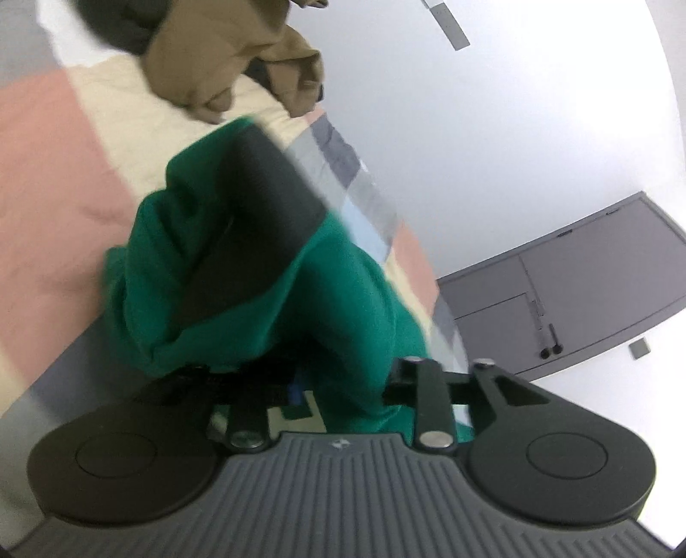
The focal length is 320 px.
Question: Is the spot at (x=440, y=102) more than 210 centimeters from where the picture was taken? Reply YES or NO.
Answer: NO

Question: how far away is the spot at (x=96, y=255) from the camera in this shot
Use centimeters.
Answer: Depth: 18.2 centimeters.

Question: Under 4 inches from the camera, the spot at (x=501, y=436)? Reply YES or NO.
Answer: YES

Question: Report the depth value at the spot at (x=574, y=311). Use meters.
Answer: 1.266 meters or so.

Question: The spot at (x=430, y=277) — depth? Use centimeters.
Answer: Somewhere near 88.3 centimeters.

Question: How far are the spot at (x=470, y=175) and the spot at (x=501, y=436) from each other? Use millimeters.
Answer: 1864 millimeters

